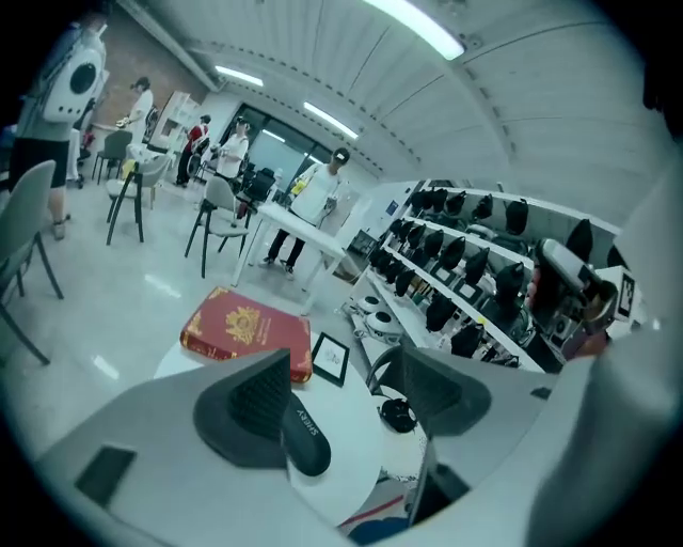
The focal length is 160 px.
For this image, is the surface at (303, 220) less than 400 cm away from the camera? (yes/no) Yes.
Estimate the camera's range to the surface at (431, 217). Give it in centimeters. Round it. The depth is 161 cm.
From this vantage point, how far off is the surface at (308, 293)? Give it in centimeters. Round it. That's 205 cm.
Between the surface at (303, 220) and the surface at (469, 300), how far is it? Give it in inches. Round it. approx 71 in
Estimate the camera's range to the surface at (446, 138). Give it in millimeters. 1742 mm or so.
